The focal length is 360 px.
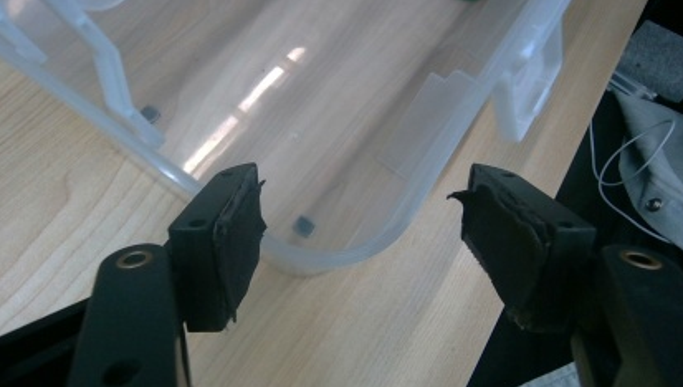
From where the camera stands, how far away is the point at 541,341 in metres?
0.276

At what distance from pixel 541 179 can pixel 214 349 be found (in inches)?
9.34

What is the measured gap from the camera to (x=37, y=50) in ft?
0.741

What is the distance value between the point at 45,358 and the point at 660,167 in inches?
14.94

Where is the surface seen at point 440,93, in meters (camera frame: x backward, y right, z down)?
(-0.155, 0.043, -0.043)

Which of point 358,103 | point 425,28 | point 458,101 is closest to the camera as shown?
point 458,101

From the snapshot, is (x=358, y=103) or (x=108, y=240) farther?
(x=358, y=103)

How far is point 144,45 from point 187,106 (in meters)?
0.055

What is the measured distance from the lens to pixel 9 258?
0.188 m

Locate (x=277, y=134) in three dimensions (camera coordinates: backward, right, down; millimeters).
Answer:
(-232, -42, -38)

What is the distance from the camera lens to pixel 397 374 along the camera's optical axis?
0.654 feet

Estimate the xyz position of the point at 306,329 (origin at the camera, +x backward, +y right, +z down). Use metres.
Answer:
(-0.199, -0.019, 0.076)

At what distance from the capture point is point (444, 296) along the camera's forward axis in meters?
0.217

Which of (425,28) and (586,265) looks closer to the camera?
(586,265)

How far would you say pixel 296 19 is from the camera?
26.2 centimetres

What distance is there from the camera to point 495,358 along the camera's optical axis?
0.909 feet

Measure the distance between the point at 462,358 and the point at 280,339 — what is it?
10.5 cm

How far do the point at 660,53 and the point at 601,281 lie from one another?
5.412 feet

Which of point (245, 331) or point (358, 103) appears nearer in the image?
point (245, 331)

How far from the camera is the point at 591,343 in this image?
65 millimetres

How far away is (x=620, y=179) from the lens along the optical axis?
12.49 inches

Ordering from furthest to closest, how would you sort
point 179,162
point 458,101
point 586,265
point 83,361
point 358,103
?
point 358,103 > point 179,162 > point 458,101 > point 586,265 > point 83,361
